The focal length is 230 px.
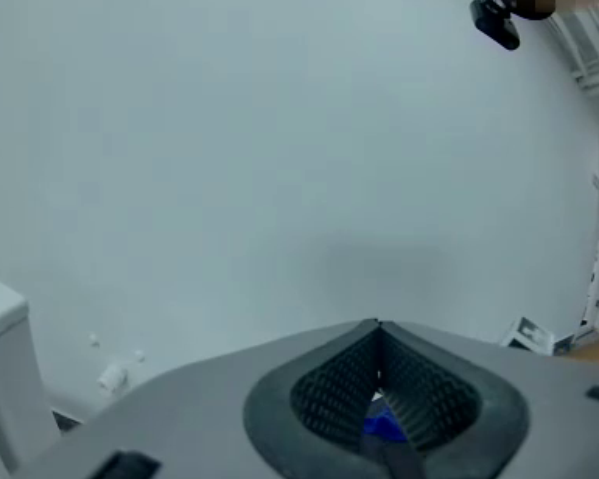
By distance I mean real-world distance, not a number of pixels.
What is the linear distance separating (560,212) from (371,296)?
136.5cm

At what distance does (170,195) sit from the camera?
61.1cm

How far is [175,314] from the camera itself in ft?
2.145

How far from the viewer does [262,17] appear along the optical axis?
54.5cm

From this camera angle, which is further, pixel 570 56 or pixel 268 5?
pixel 570 56

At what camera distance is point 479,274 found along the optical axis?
786mm

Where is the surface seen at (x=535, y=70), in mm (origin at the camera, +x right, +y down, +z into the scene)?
(1283, -970, 671)

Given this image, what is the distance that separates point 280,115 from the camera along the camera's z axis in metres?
0.607

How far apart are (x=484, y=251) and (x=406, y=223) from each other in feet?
1.403

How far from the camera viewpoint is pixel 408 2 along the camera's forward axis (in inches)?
22.06

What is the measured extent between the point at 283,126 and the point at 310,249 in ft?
1.148

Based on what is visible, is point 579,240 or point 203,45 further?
point 579,240

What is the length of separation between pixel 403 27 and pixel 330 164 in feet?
1.982

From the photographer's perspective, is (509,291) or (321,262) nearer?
(321,262)

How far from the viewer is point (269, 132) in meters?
0.614

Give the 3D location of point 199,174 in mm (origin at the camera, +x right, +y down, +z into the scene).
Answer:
(-264, -159, 613)

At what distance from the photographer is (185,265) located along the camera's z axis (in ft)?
2.107

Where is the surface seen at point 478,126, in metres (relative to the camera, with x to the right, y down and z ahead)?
(0.690, -0.450, 0.680)

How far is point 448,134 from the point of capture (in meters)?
0.670

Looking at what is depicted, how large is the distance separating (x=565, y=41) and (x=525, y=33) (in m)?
0.599

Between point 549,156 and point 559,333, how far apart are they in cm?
139.7
